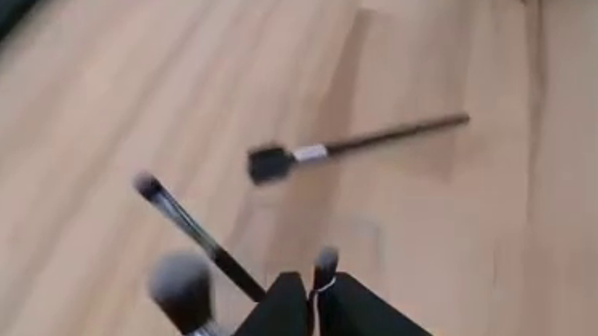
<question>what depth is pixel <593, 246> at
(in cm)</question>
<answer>It's roughly 30.1cm from the lens.</answer>
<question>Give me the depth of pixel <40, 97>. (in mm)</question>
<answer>It's about 359mm away.</answer>
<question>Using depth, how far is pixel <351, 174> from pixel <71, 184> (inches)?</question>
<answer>The distance is about 6.8in.</answer>
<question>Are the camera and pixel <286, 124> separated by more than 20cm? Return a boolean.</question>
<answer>true</answer>
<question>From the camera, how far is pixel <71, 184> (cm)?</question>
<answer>Close to 31.3cm.</answer>
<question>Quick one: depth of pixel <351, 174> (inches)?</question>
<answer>Depth: 12.9in.</answer>
